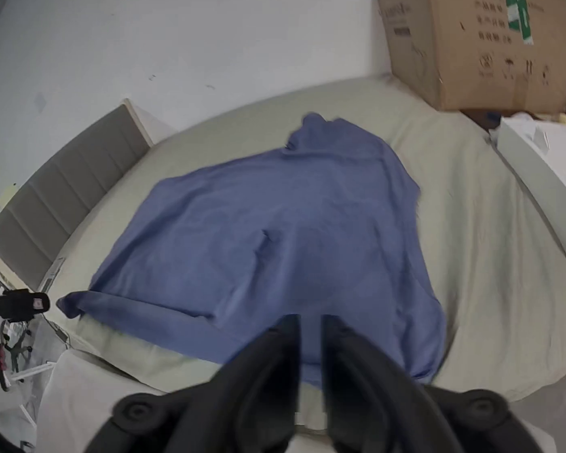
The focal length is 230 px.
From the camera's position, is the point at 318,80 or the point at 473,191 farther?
the point at 318,80

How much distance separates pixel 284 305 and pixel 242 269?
0.083 metres

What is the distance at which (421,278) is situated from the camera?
208 mm

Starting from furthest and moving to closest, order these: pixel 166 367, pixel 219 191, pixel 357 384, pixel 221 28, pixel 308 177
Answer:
pixel 221 28, pixel 219 191, pixel 308 177, pixel 166 367, pixel 357 384

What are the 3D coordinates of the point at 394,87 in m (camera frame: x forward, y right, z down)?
(0.673, 0.397, -0.510)

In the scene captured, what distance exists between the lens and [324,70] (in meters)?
0.947

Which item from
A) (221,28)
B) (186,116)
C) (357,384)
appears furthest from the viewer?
(186,116)

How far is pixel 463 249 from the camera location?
20.8 centimetres

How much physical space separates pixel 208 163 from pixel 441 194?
57.7 centimetres

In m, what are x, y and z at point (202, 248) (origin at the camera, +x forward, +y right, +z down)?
(0.361, -0.131, 0.036)

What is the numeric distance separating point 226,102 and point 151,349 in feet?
4.035

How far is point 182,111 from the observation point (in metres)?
1.200

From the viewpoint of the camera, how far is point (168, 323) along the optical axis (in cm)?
26.1

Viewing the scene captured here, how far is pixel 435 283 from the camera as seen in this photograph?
0.652 feet

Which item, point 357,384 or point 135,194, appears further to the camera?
point 135,194

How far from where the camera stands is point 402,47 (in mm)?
590

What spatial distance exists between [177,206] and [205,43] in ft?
3.268

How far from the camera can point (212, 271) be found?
1.033ft

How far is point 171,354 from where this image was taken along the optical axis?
24.6 centimetres

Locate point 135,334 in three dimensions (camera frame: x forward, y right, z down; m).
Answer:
(0.274, -0.220, 0.157)

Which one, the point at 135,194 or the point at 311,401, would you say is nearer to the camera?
the point at 311,401

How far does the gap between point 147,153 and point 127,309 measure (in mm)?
1222

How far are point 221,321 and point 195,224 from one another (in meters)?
0.226
